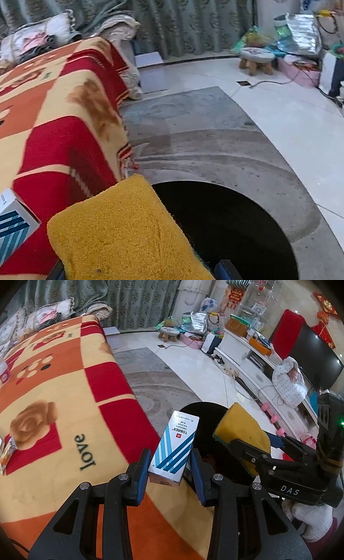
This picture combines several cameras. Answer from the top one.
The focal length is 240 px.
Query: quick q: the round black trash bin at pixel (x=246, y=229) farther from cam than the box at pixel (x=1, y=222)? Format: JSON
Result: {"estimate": true}
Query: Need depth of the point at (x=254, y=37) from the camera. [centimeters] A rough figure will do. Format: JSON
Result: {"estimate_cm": 176}
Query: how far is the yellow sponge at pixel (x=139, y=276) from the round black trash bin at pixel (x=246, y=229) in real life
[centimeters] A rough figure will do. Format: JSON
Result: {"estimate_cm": 15}
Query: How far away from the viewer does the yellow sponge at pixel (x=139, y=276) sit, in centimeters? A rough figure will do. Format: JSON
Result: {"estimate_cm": 8}
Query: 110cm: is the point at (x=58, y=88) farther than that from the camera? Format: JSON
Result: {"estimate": false}
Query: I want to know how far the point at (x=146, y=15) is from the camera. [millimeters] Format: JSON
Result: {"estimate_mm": 1830}
